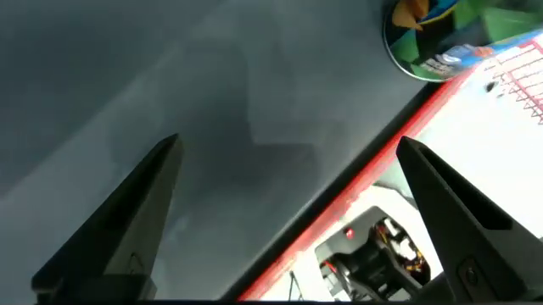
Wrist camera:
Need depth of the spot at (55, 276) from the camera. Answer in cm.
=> Roughly 6.8 cm.
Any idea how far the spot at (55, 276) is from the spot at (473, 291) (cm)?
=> Roughly 11.5 cm.
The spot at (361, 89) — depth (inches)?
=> Roughly 7.2 in.
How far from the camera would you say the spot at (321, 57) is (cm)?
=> Roughly 18.3 cm.
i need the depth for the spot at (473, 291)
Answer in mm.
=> Roughly 83 mm.
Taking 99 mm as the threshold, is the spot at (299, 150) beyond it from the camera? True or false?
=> True.
